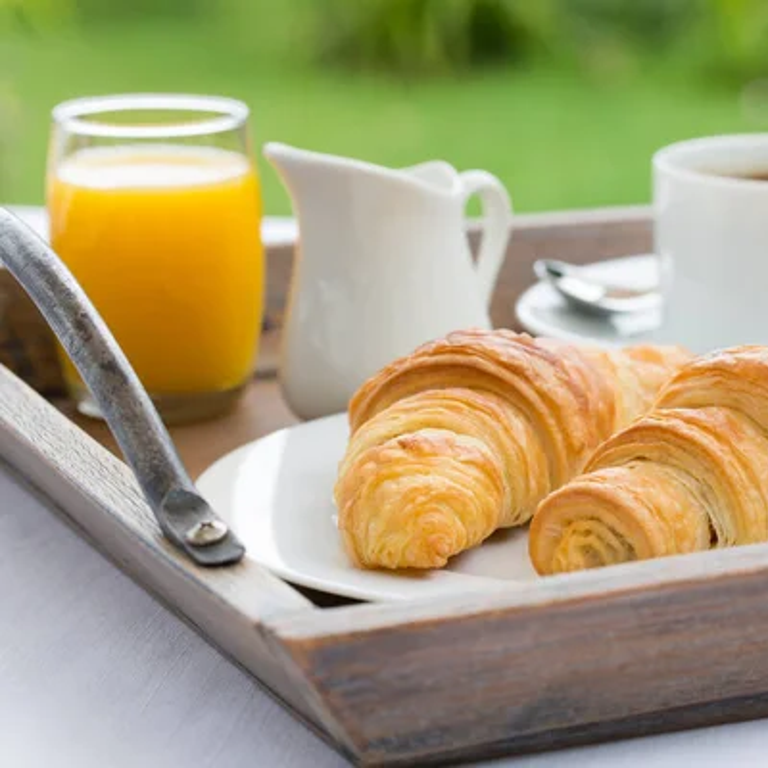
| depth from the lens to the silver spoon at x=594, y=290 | 35 inches |
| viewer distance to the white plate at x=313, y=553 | 27 inches |
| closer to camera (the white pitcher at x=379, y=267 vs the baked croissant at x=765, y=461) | the baked croissant |
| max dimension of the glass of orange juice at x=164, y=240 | 4 inches |
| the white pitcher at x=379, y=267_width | 3 inches |
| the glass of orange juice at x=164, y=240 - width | 2 inches |
